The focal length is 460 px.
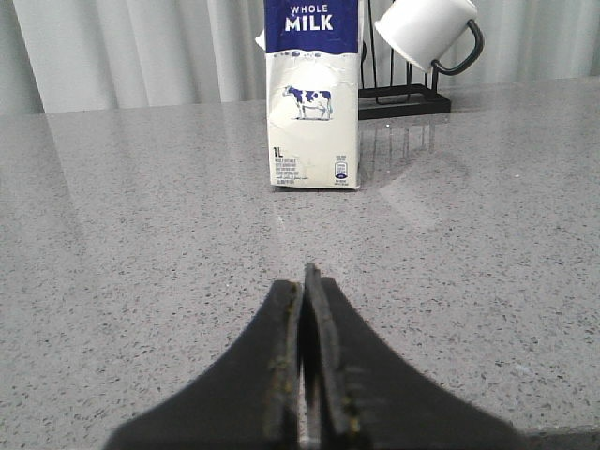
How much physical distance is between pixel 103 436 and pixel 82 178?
1.081ft

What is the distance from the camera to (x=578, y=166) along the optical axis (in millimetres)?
401

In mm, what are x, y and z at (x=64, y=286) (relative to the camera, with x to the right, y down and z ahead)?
(-145, 50, 284)

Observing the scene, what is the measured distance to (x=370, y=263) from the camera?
11.11 inches

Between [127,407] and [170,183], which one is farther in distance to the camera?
[170,183]

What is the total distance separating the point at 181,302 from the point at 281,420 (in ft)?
0.692

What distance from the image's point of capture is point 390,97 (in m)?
0.696

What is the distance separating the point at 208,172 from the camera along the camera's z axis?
0.454 m

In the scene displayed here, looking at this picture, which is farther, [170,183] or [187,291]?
[170,183]

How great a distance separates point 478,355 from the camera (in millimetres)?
208

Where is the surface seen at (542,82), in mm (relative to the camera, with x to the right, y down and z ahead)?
(373, -187, 716)

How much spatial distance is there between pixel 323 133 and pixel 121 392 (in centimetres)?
23.3

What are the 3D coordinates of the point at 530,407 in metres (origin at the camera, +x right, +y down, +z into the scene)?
(0.090, 0.080, 0.182)

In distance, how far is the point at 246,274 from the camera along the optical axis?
0.926 ft

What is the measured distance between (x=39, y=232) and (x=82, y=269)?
8.2 cm

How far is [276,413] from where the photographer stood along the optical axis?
0.205ft

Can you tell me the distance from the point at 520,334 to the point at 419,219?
0.125 m

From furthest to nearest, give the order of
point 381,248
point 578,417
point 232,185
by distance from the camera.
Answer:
point 232,185 → point 381,248 → point 578,417

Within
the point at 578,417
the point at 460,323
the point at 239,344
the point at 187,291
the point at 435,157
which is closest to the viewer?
the point at 239,344

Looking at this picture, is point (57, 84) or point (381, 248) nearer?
point (381, 248)

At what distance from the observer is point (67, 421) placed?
0.627ft

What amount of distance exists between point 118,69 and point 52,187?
1.218ft

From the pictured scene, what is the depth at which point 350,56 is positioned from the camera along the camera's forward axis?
338 millimetres
